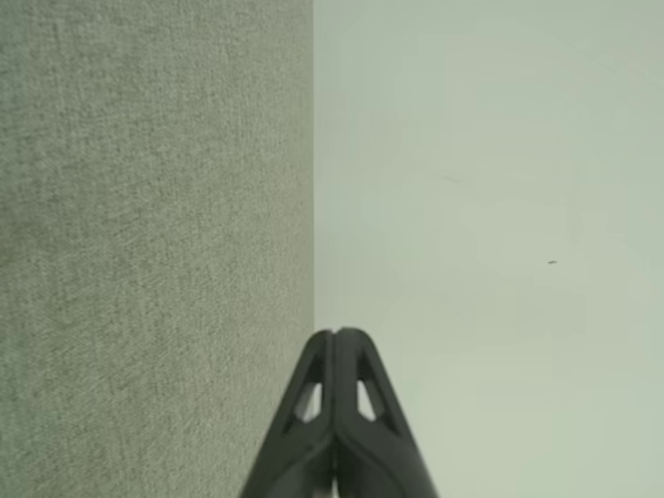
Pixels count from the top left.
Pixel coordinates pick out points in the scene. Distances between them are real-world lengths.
Any idea how far point 559,320 is from point 565,391? Tell me briefly.
Straight-line distance, point 559,320 to point 565,391: 5.2 cm.
Along the viewing direction, how far away is point 559,320? Use a full sentence.
Measured from the camera, point 559,320 is 39.3 cm away.
Tell me the distance from the viewpoint to point 450,40. Use a full sentence.
The distance between the lens and point 450,40 is 38.6 cm.
Could you estimate how far point 565,391 is from the camera? Use a full sentence.
The distance from the camera to point 565,391 is 39.8 cm.
In this picture, how far from the camera is point 649,170? Use a full sentence.
The picture puts point 649,170 at a depth of 35.9 cm.
